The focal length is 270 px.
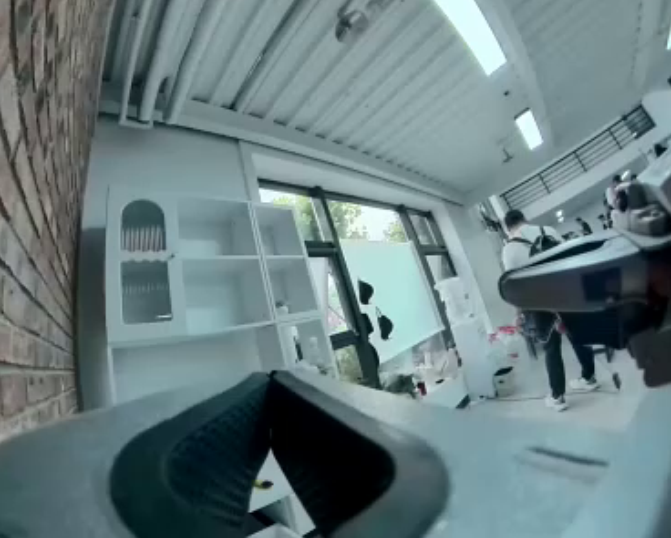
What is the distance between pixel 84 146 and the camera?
0.779 metres

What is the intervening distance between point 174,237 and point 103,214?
0.548 metres

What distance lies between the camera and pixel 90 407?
0.807 metres

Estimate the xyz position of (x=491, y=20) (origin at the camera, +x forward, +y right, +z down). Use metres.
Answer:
(1.315, 1.107, -1.523)

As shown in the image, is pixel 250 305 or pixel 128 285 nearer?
pixel 128 285

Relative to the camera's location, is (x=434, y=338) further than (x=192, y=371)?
Yes

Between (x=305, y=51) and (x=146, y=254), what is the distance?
170.4cm

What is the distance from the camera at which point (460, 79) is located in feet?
7.376

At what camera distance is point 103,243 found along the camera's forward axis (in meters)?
1.038

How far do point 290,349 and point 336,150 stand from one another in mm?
1953

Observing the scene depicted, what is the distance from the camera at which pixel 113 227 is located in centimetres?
82.6

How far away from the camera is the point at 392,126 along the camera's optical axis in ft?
8.759

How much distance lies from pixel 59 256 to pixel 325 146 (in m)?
2.388

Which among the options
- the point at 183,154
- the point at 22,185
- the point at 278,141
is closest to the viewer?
the point at 22,185

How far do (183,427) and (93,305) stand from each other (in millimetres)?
1360

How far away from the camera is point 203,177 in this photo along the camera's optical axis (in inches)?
62.65

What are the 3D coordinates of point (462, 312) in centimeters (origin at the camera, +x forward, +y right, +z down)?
(306.5, 141.4, 49.5)

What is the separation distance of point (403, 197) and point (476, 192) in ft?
6.143

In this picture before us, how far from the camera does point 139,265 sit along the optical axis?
0.869 m

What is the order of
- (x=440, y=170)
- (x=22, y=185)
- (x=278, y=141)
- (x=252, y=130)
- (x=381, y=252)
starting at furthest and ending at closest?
(x=440, y=170) → (x=381, y=252) → (x=278, y=141) → (x=252, y=130) → (x=22, y=185)

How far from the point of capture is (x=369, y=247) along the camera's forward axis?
3.166 m

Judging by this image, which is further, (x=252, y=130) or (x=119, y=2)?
(x=252, y=130)

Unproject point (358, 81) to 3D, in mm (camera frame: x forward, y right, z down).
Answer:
(1967, 246, -1507)
